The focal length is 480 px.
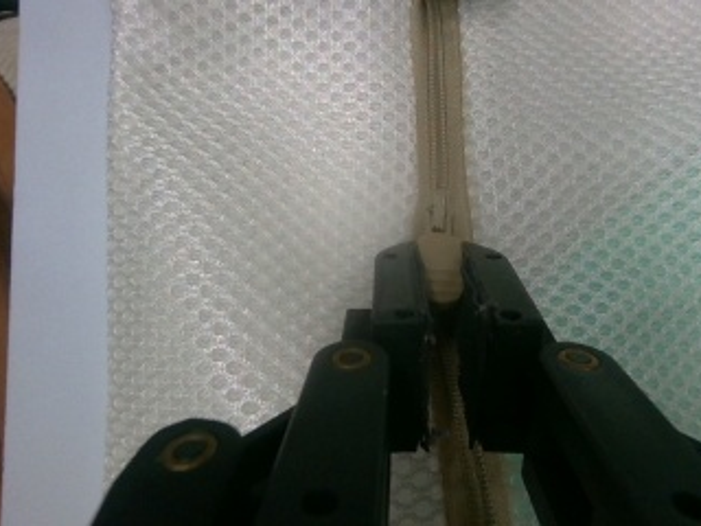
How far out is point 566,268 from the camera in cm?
11.2

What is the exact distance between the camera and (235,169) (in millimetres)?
117

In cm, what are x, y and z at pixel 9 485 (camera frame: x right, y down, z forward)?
(-7.8, 5.1, 11.6)

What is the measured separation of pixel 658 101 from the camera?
11.8cm

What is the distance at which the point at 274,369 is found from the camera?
10.8 centimetres

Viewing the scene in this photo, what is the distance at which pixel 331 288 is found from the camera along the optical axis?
11.3 centimetres

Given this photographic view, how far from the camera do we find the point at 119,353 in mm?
116

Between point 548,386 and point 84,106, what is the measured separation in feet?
0.414

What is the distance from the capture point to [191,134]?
119mm

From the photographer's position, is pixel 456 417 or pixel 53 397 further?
pixel 53 397

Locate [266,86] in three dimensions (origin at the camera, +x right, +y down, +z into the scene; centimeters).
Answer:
(-2.1, -4.4, 12.1)

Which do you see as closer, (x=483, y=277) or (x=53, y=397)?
(x=483, y=277)

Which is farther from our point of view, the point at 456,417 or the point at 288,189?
the point at 288,189

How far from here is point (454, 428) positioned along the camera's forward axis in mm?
88

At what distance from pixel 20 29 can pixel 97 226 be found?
0.183 feet

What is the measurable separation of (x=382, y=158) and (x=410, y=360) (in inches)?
2.16

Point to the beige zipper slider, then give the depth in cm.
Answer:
(441, 264), 9.0 cm

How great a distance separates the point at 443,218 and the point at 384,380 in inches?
1.83
